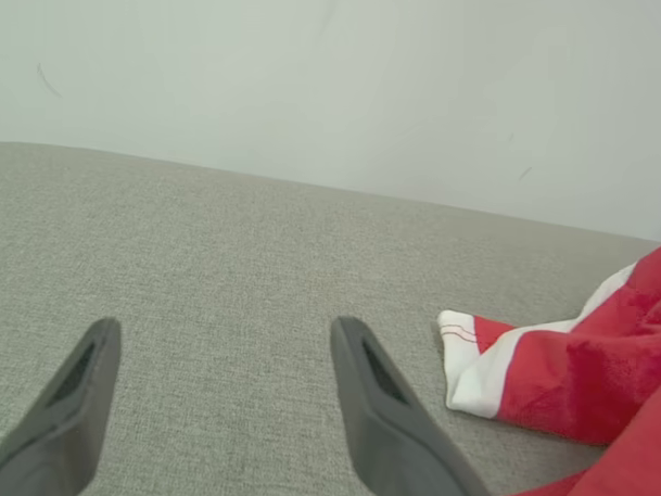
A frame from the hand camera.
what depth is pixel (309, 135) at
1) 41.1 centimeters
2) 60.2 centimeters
2) 60.2 centimeters

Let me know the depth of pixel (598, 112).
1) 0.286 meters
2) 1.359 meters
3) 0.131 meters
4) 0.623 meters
4) 0.623 meters

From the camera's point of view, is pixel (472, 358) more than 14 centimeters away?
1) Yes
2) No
1) Yes

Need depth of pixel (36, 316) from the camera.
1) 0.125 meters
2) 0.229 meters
2) 0.229 meters

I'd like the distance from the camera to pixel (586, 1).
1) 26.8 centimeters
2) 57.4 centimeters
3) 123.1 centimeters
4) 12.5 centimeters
2) 57.4 centimeters

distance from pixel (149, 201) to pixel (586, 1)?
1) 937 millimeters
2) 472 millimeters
2) 472 millimeters

